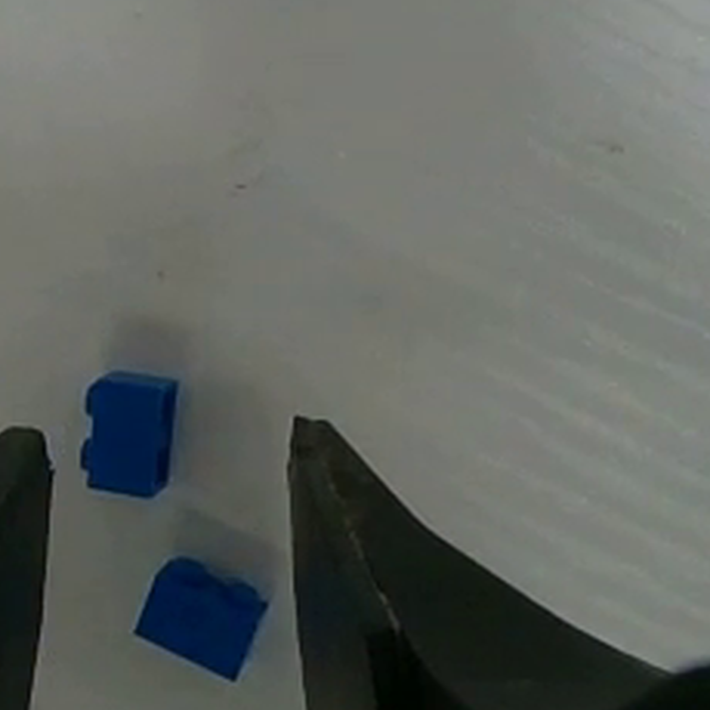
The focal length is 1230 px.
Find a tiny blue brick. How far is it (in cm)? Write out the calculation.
Position in the image: (199, 615)
Edge pixels: (148, 590), (252, 638)
Apparent span = √((252 - 148)² + (638 - 590)²) = 115 px
Real span ≈ 1.6 cm
Depth = focal length · real span / apparent span = 1230 · 1.6 / 115 = 17.1 cm
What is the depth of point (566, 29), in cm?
15.7
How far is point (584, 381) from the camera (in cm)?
16.0
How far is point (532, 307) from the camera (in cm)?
16.1
